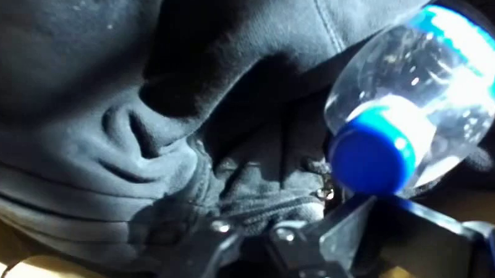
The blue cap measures 0.03 m across.
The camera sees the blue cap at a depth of 0.15 m.
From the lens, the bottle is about 0.15 m away.
